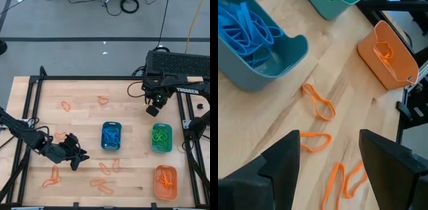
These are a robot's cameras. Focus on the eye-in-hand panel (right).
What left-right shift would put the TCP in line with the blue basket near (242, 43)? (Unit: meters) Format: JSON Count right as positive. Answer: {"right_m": -0.096}
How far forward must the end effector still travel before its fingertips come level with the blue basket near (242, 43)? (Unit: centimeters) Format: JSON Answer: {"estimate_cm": 15.0}
